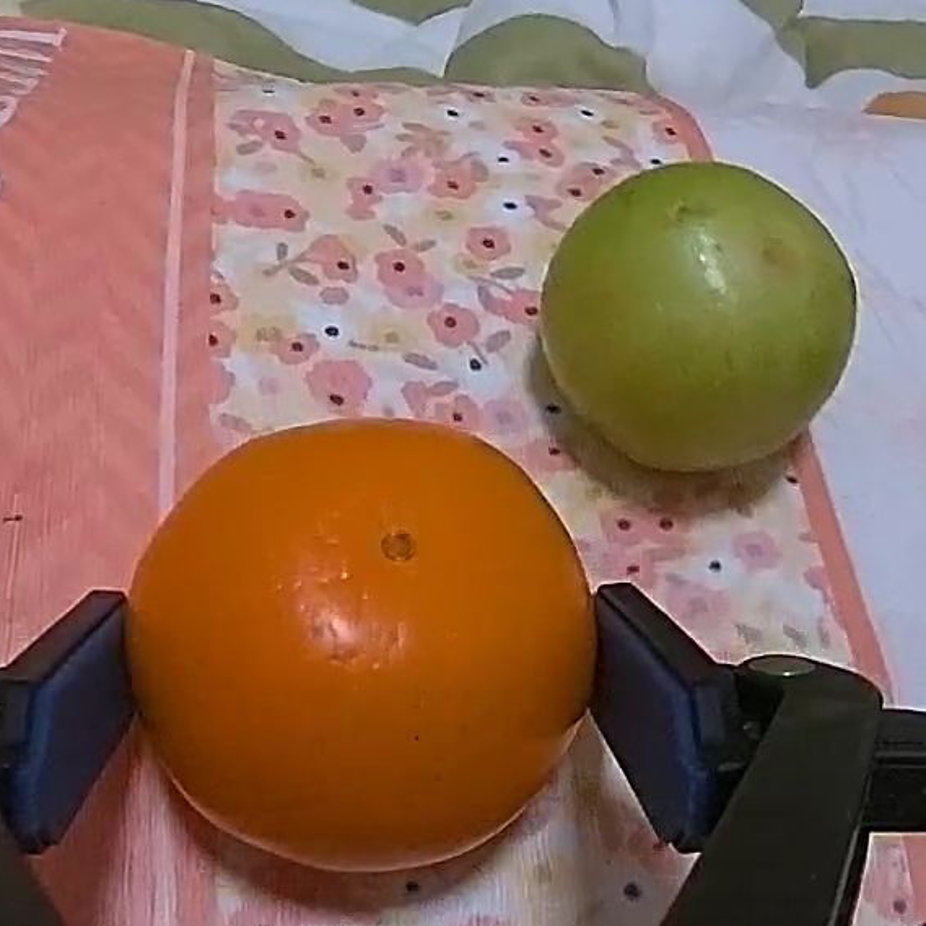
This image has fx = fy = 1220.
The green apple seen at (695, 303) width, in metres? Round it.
It measures about 0.05 m.

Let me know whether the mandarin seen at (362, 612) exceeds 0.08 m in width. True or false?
False

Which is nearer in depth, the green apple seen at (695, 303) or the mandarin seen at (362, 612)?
The mandarin is in front.

